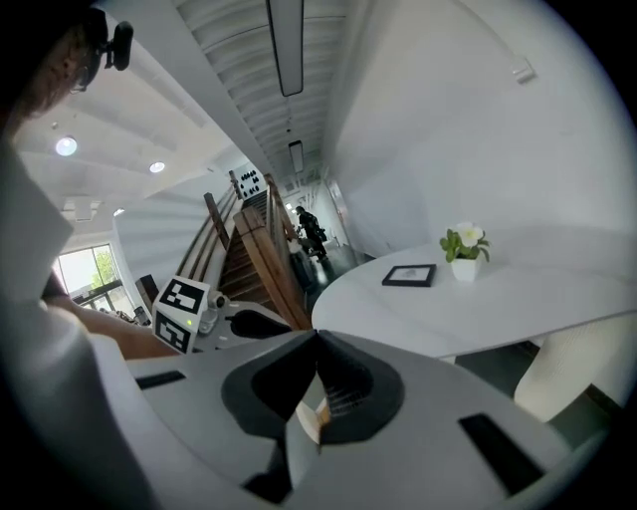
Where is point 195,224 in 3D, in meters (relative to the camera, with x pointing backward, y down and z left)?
(-2.224, -0.580, 2.260)

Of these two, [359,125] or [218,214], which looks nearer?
[359,125]

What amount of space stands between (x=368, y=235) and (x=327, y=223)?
6.854 ft

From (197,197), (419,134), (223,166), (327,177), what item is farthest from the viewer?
(223,166)

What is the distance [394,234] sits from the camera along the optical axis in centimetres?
171.5

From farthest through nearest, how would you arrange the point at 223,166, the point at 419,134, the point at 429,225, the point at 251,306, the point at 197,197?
1. the point at 223,166
2. the point at 197,197
3. the point at 429,225
4. the point at 419,134
5. the point at 251,306

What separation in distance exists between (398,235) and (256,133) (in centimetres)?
242.6

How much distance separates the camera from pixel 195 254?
6.489ft

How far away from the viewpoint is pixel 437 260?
447mm

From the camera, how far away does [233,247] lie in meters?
2.91

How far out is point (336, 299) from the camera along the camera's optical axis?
0.52m

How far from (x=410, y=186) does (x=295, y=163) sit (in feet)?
7.83

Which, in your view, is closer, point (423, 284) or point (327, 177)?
point (423, 284)

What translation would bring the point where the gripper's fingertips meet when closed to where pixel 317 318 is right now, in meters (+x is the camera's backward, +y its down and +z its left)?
(-0.351, 0.144, 0.003)

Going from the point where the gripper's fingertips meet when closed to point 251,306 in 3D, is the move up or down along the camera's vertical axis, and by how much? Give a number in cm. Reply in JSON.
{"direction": "down", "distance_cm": 3.4}

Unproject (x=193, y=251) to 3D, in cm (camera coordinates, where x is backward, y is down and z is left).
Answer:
(-196.3, -8.0, 201.3)

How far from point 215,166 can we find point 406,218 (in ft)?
18.36

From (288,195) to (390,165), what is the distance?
3.50 meters

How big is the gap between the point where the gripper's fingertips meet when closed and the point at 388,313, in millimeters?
312

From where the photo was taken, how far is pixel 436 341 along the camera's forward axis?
0.21 metres

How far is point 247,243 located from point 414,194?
1380 millimetres

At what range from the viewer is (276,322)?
0.740 ft

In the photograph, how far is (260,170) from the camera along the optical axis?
8.490ft

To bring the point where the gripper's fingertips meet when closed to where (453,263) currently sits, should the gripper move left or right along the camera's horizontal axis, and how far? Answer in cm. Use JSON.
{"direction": "right", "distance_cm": 34.3}

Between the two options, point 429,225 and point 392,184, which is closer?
point 429,225

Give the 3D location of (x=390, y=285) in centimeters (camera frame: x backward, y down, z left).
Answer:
(-45.4, 9.4, -22.8)

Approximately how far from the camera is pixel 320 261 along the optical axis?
382.1cm
